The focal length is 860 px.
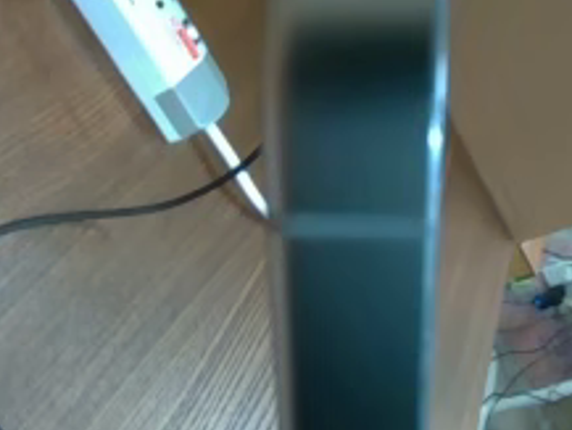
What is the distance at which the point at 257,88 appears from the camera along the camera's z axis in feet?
2.012

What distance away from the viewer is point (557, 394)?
7.068 ft

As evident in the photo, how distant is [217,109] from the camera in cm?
52.3

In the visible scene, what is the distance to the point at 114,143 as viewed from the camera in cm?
47.7

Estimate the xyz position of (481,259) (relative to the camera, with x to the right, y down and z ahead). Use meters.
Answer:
(0.201, 0.046, 0.861)

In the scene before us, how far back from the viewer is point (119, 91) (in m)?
0.493

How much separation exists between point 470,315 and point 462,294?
21 millimetres

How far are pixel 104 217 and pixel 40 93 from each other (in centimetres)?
6.8

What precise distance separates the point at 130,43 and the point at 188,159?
76 millimetres

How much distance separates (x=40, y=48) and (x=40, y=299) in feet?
0.441

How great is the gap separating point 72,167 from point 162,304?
0.085 metres

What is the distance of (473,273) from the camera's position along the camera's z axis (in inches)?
32.72

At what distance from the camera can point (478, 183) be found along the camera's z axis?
36.25 inches

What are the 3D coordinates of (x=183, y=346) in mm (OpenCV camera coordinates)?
(-55, 72, 466)

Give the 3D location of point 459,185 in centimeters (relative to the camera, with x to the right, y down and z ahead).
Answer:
(18.1, -2.9, 87.5)

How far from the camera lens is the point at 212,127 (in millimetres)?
544

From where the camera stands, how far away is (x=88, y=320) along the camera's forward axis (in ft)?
1.377
